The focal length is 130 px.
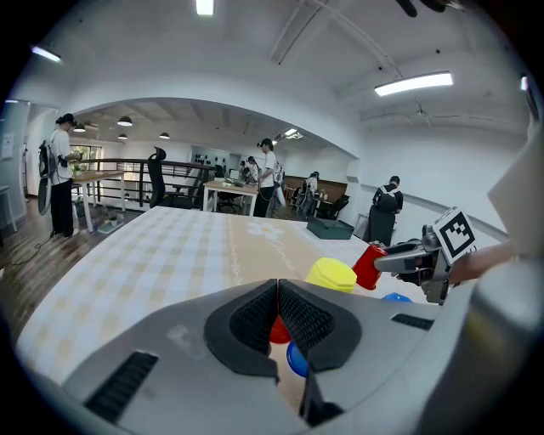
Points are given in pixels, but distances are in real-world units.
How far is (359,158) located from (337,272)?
146.94 inches

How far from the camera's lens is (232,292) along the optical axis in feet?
0.251

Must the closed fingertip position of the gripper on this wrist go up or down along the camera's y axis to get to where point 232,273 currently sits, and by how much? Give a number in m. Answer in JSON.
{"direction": "down", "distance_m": 0.081}

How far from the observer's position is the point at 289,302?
3.36 inches

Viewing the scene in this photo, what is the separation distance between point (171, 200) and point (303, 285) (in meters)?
1.825

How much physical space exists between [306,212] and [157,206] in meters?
3.425

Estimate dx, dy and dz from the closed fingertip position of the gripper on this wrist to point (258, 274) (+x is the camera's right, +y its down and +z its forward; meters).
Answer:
(-0.048, 0.090, 0.185)

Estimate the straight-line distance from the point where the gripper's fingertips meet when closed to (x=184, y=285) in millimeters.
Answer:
226

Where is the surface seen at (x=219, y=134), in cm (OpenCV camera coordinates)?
(-211.3, -312.4, 413.6)

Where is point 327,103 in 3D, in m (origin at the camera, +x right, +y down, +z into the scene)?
(1.124, -2.444, 2.085)

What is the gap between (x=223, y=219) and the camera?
57.4cm

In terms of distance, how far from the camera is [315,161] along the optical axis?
4370mm

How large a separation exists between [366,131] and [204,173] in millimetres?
4007

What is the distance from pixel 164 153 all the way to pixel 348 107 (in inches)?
147.48

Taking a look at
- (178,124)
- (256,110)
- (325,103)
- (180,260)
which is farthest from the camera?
(178,124)

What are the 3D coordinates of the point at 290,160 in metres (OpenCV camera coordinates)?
(0.680, -2.574, 5.496)

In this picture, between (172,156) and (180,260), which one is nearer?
(180,260)

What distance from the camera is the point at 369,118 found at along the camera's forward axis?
2.164m

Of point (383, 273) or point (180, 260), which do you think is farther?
point (383, 273)

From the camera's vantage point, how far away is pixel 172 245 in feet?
0.984

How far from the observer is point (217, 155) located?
440.7cm

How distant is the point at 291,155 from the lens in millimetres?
5474

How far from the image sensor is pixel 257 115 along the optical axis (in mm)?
1990

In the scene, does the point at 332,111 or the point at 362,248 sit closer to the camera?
the point at 362,248

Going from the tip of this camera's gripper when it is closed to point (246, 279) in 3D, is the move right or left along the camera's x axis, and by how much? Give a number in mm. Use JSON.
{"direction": "left", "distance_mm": 75}

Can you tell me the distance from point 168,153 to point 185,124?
126.8cm

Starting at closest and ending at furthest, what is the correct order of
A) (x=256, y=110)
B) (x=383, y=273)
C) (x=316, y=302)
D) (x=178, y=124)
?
(x=316, y=302), (x=383, y=273), (x=256, y=110), (x=178, y=124)
